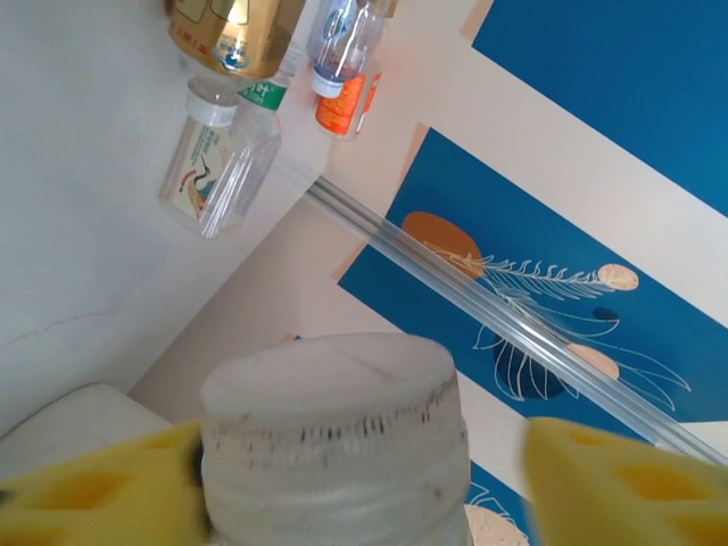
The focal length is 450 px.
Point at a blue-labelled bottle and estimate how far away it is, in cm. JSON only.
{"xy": [347, 27], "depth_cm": 40.5}
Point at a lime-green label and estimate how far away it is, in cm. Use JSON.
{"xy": [264, 93], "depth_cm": 31.9}
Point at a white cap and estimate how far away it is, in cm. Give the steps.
Pixel: (330, 90)
Endpoints: (312, 81), (339, 92)
Size in pixels = sqrt((339 - 312)^2 + (92 - 81)^2) = 29 px
Physical size: about 2.9 cm
Depth = focal length * physical size / size in pixels = 450 * 2.9 / 29 = 45.0 cm
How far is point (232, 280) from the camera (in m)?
0.74
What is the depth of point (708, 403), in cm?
66.7
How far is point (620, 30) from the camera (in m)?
0.36
